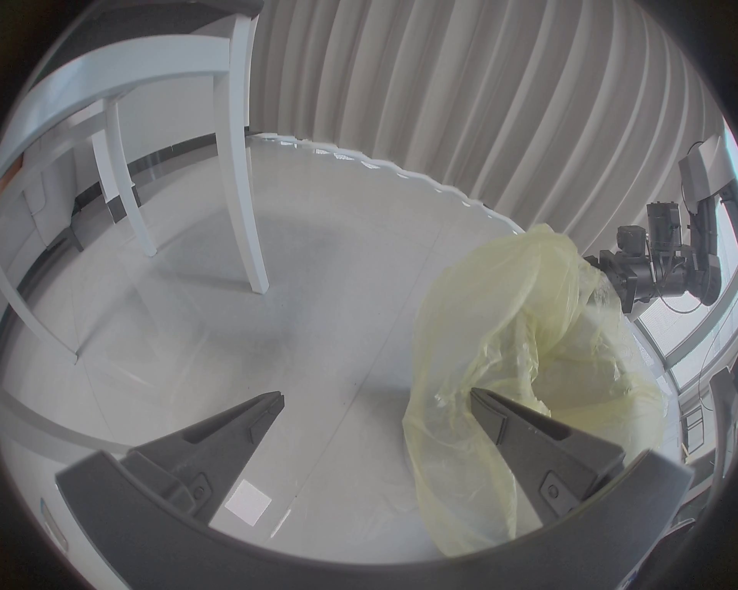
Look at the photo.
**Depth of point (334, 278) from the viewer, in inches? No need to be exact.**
17 inches

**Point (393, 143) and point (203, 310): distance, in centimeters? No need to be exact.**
130 centimeters

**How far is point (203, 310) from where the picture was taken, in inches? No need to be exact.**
12 inches

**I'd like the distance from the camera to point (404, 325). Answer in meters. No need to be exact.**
0.40 meters

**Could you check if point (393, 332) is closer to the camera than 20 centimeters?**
No

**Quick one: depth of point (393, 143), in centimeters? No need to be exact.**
105 centimeters

